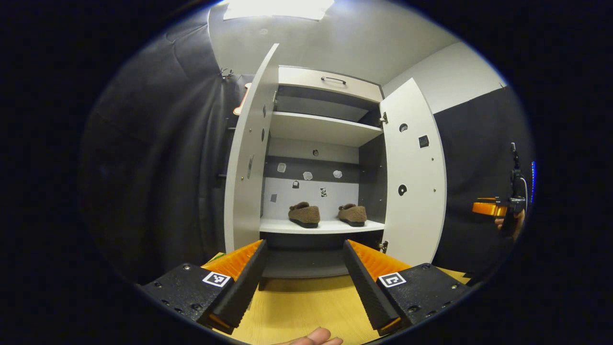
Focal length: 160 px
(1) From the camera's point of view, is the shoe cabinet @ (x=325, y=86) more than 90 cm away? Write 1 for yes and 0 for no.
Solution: 0
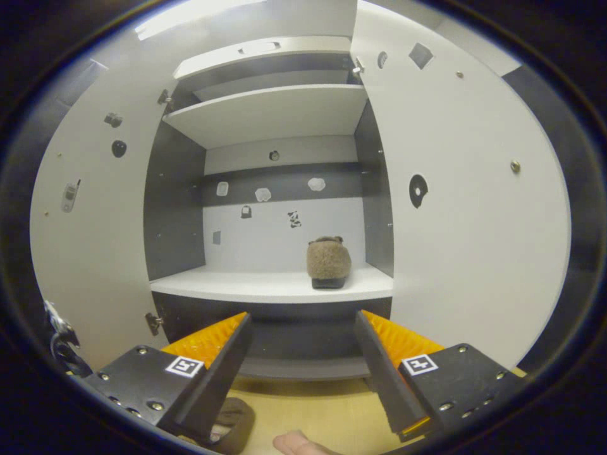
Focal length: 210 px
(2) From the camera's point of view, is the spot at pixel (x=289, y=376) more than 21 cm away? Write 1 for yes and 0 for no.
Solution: 1
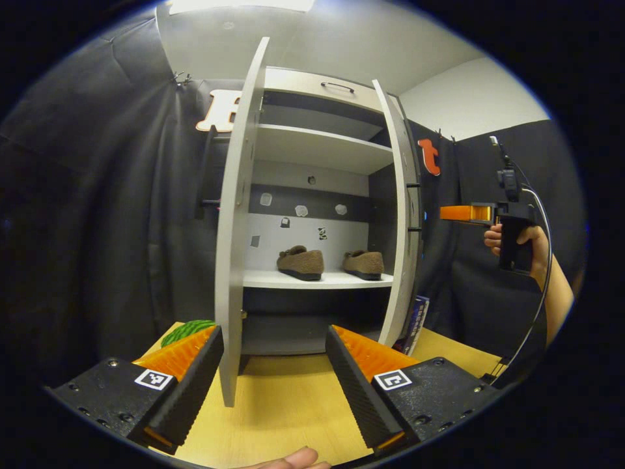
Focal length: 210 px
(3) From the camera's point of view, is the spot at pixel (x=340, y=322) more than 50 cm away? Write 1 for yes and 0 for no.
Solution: 1
